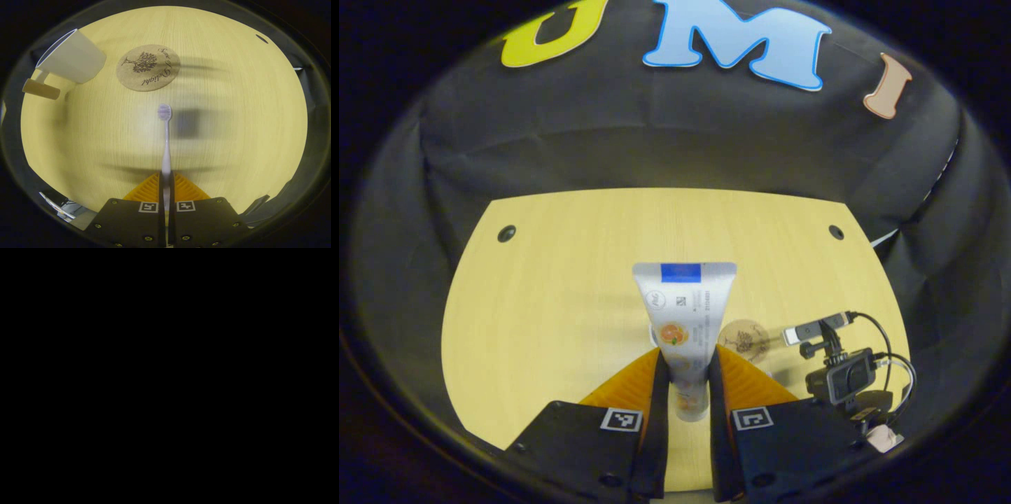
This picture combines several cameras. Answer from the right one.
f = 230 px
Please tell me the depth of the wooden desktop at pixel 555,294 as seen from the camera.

41 cm.

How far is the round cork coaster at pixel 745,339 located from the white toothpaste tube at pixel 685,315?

35 cm.

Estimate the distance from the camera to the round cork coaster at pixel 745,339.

38 cm.

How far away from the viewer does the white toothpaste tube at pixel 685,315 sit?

10 cm.

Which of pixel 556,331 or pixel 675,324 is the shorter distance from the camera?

Pixel 675,324.

